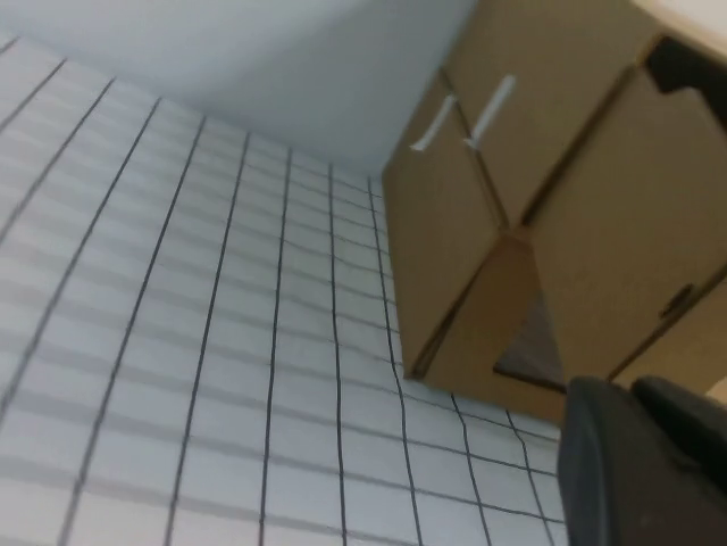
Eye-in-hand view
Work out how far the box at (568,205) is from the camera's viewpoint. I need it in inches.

15.4 in

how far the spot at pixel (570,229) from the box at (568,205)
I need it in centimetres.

1.7 cm

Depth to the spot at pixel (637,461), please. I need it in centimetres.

8.8 cm

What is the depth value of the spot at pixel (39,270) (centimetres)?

44.0 cm

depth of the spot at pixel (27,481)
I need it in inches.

13.2 in

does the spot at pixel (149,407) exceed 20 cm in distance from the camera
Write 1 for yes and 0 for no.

1

